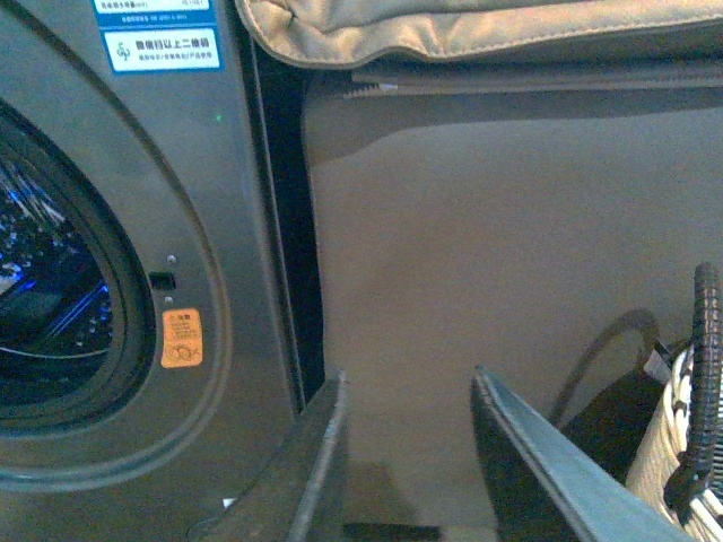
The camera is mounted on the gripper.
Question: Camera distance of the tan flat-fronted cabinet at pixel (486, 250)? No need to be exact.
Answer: Somewhere near 33 cm.

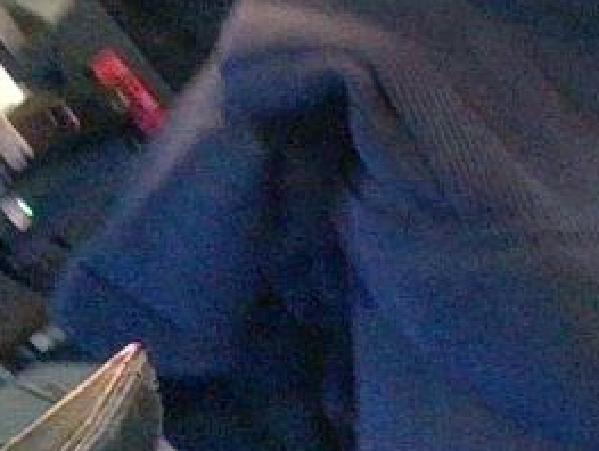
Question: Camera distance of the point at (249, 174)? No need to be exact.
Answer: Somewhere near 16 cm.

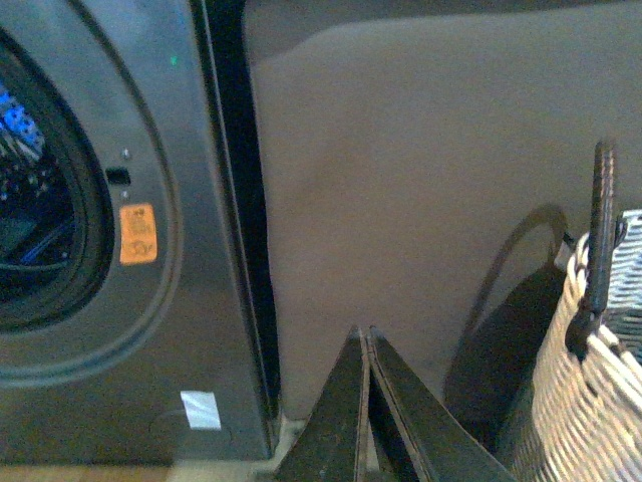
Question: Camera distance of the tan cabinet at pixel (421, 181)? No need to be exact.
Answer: Somewhere near 34 cm.

